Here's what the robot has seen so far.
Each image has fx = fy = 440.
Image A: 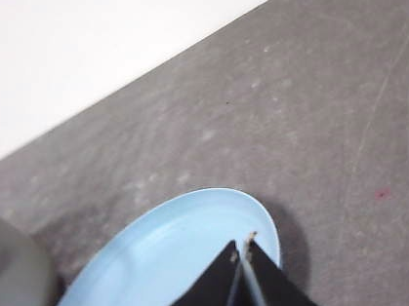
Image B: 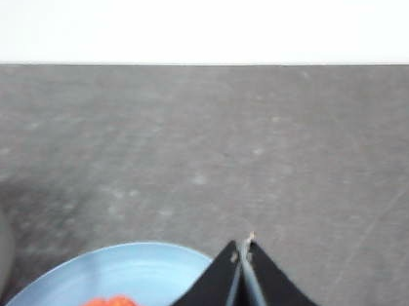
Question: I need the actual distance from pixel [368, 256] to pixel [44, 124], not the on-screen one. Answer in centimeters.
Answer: 47.9 cm

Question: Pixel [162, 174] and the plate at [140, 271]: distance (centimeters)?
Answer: 15.4 cm

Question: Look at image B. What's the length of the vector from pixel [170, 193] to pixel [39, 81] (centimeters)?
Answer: 41.1 cm

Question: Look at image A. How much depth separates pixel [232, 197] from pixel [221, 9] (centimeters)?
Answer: 41.5 cm

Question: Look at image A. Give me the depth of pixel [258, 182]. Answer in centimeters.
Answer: 36.5 cm

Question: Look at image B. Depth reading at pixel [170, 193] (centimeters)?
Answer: 49.0 cm

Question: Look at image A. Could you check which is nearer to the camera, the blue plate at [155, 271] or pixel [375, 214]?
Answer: Pixel [375, 214]

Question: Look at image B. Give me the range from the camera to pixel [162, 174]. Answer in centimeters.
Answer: 52.3 cm

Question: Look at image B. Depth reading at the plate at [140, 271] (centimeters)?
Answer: 39.1 cm

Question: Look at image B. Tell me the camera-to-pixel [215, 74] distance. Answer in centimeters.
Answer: 74.6 cm

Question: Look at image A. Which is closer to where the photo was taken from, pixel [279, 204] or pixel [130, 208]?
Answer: Pixel [279, 204]

